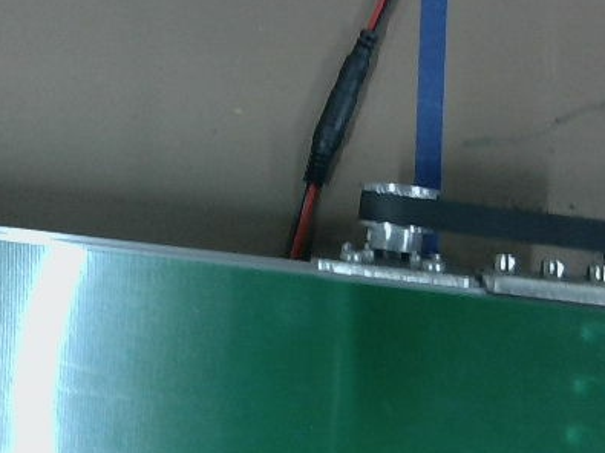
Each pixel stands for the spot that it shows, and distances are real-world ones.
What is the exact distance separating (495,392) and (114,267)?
0.387 ft

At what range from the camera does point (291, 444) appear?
0.686ft

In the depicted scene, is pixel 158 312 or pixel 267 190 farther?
pixel 267 190

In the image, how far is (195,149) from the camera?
0.28 meters

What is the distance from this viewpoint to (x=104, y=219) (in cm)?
28.5

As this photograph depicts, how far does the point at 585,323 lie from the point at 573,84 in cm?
10.8

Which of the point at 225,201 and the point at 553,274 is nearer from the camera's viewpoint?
the point at 553,274

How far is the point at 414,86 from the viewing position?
0.893 ft

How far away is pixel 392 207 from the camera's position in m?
0.23

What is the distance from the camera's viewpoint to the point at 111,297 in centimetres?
21.1

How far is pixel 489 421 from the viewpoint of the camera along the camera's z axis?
20.4cm

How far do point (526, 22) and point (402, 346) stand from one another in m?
0.14

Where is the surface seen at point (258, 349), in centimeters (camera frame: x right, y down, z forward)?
(-1.3, 3.7, 20.9)

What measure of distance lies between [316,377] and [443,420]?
4.0 cm

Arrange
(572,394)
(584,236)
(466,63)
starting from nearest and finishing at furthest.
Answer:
(572,394)
(584,236)
(466,63)

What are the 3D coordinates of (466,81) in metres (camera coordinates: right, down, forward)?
(0.063, -0.055, 0.271)

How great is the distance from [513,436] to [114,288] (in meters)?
0.13

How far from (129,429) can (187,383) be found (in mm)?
22

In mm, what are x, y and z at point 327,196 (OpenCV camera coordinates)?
(10, -12, 277)

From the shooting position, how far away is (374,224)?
0.767 ft

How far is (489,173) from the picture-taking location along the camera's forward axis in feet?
0.89

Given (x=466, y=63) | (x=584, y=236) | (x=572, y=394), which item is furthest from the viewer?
(x=466, y=63)

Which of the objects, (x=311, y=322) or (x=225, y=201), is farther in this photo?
(x=225, y=201)
